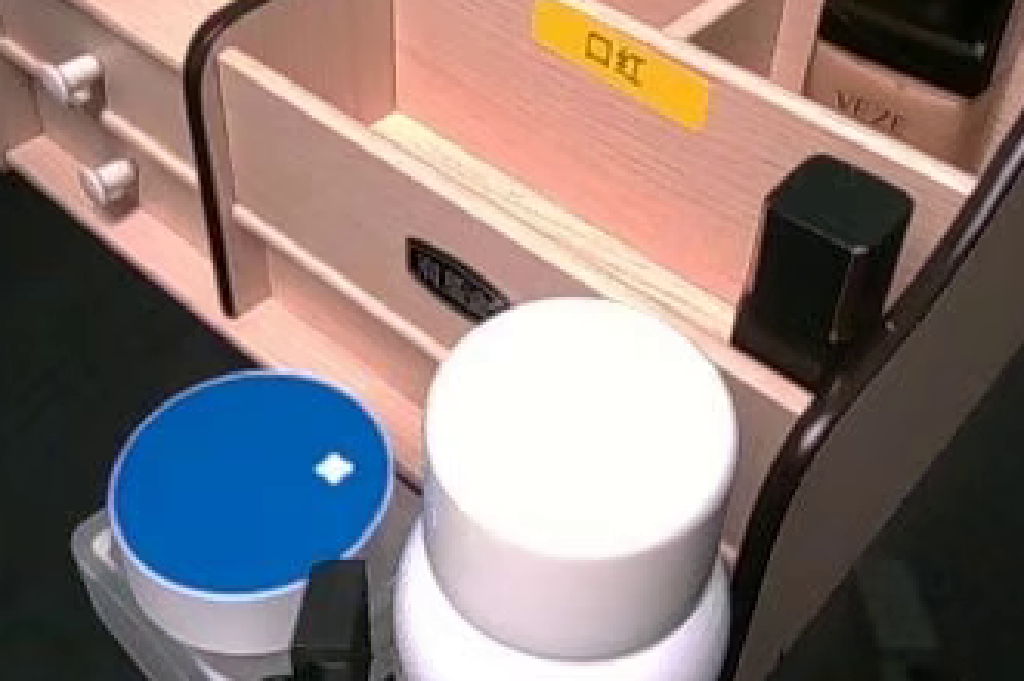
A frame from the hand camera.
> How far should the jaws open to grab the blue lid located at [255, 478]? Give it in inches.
roughly 2.1 in
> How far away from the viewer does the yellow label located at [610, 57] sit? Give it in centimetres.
Somewhere near 27.3 cm.
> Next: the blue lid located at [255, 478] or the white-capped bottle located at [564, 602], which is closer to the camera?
The closer one is the white-capped bottle.
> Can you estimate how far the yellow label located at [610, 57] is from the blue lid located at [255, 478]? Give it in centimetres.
It comes to 11.8 cm.
